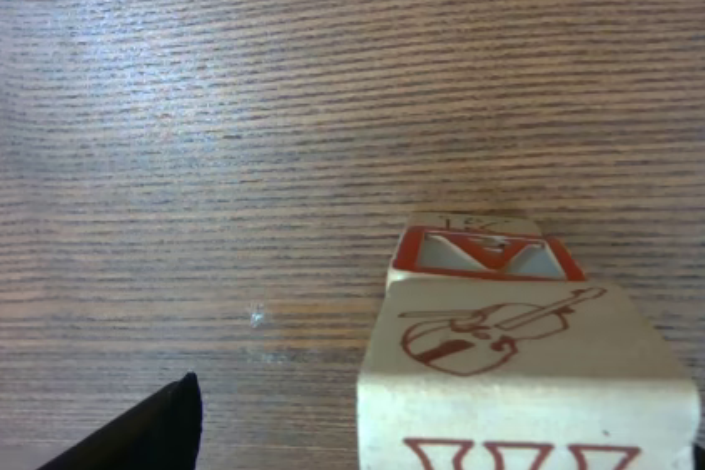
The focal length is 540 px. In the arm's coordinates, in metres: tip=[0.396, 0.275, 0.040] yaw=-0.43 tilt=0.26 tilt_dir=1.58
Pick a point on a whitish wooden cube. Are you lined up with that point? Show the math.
Whitish wooden cube: pixel (528, 395)
Going straight down, the gripper lands at: (414, 307)
Offset right in the picture ≈ 0.017 m
Offset up in the picture ≈ 0.027 m (as if seen from straight overhead; perspective puts the point's pixel below the landing spot)
Picture right, in the arm's axes = (cos(yaw), sin(yaw)) = (cos(-0.43), sin(-0.43)) = (0.909, -0.417)
Picture up, in the arm's axes = (-sin(yaw), cos(yaw)) = (0.417, 0.909)
Move = offset right · picture right + offset up · picture up = 0.017 · (0.909, -0.417) + 0.027 · (0.417, 0.909) = (0.027, 0.017) m
Target = tip + move = (0.396, 0.275) + (0.027, 0.017) = (0.423, 0.292) m
Length of the move = √(0.027² + 0.017²) = 0.032 m
Lined up (within 0.02 m)? 0.032 ≥ 0.02, so no
